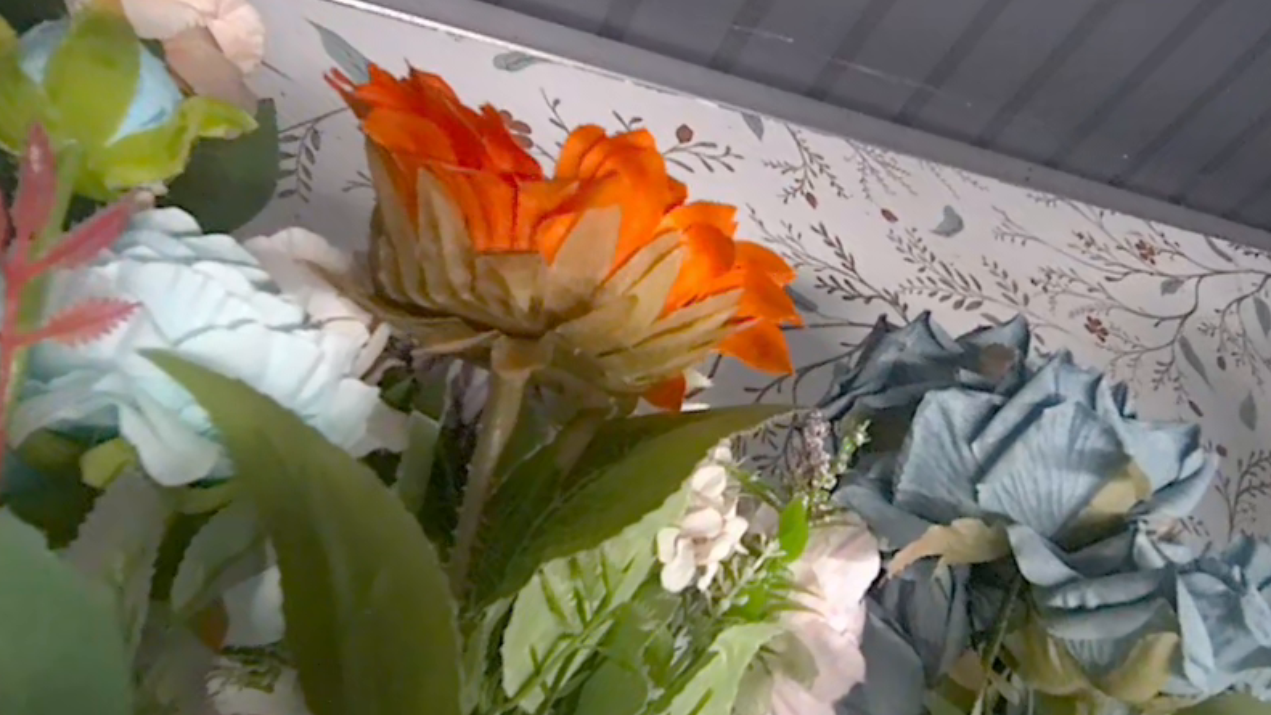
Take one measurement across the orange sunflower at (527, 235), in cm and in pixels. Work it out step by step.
True span ~ 7.8 cm
Opposite edges: (378, 200), (789, 297)
Span in pixels = sqrt((789 - 378)**2 + (297 - 200)**2) = 422 px
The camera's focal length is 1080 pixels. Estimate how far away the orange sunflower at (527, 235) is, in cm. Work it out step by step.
Distance = focal length * true span / span in pixels = 1080 * 7.8 / 422 = 20.0 cm
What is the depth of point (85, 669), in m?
0.12
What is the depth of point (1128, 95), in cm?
58.2
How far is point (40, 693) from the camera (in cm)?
12.3
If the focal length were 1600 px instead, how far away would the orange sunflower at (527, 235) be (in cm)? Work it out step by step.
Distance = focal length * true span / span in pixels = 1600 * 7.8 / 422 = 29.6 cm
